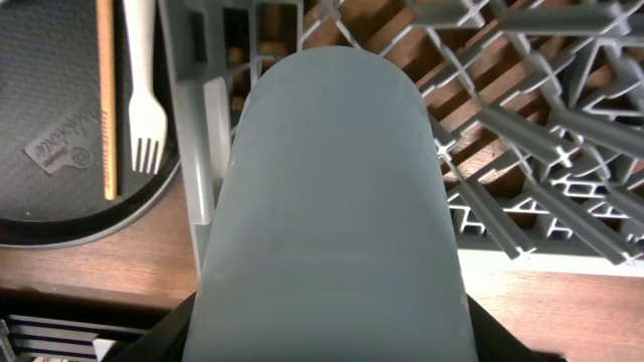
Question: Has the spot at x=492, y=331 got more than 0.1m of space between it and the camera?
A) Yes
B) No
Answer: B

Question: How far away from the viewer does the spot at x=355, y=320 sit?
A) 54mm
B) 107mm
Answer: A

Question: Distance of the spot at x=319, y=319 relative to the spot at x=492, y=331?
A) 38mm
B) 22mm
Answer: A

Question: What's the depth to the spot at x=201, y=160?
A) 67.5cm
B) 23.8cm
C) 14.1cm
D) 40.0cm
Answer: C

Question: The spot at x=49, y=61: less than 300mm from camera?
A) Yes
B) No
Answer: A

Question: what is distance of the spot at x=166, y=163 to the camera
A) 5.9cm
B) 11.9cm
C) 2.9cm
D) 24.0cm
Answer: D

